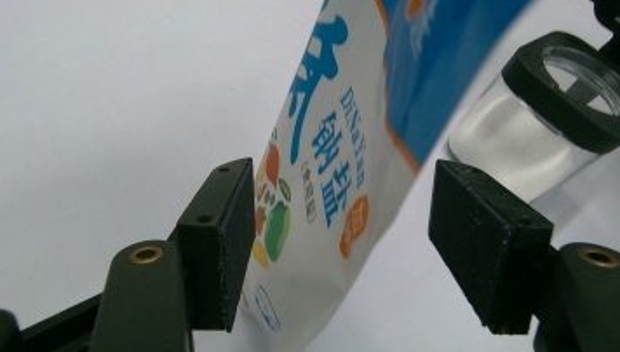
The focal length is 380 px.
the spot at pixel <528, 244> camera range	7.2 cm
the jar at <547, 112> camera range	20.2 cm
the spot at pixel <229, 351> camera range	16.2 cm
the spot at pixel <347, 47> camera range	10.1 cm
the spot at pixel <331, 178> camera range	10.8 cm
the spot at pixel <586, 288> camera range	6.1 cm
